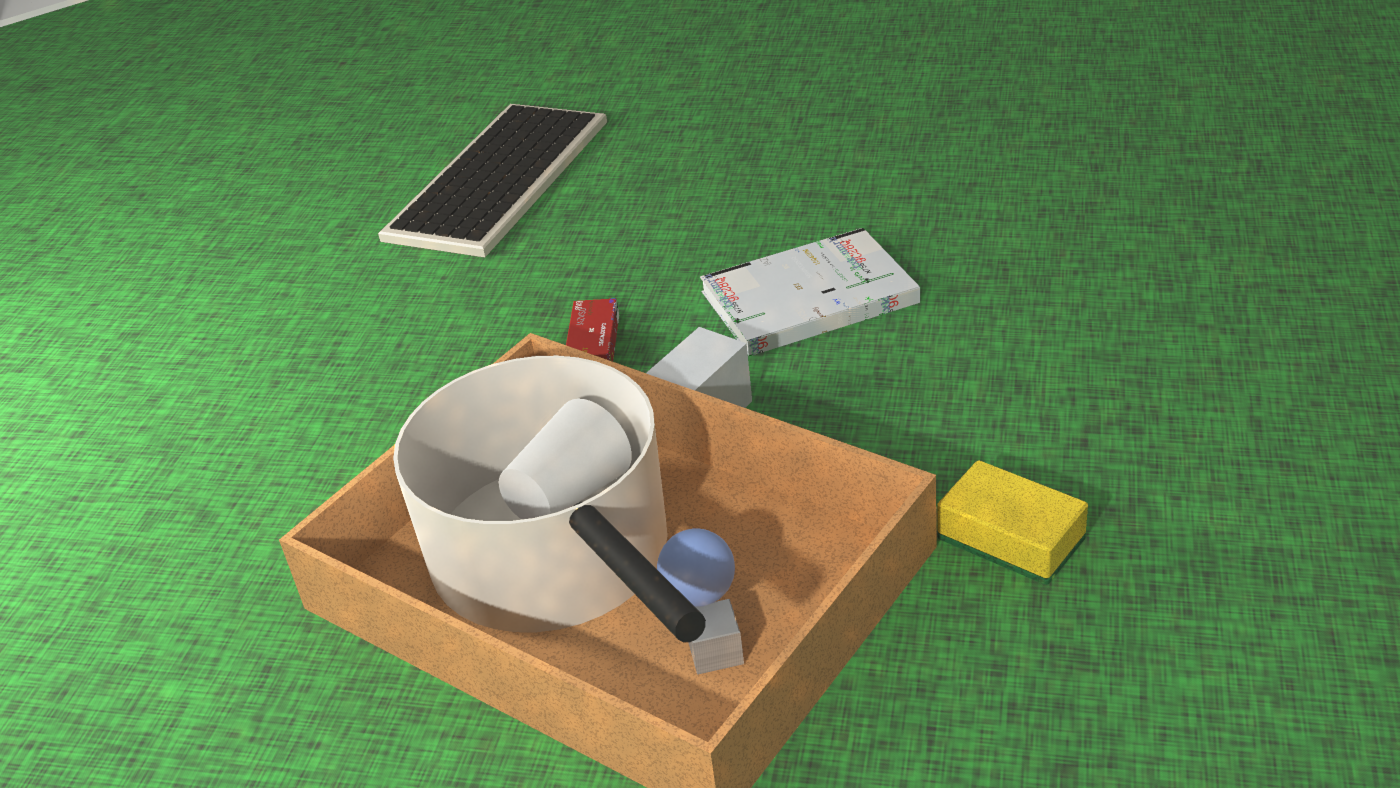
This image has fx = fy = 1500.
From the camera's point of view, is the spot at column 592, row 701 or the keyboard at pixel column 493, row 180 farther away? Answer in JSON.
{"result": "keyboard at pixel column 493, row 180"}
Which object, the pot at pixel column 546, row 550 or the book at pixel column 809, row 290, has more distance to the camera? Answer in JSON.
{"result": "book"}
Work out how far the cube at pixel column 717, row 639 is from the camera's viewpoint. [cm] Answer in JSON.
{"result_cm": 107.1}
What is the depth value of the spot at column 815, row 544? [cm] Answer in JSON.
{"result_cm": 118.4}
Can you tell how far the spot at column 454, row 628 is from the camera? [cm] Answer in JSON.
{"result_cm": 105.3}
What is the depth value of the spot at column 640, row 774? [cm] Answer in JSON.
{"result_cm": 101.4}
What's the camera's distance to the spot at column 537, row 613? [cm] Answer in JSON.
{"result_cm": 112.6}
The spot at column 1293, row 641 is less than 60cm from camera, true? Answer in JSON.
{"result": false}
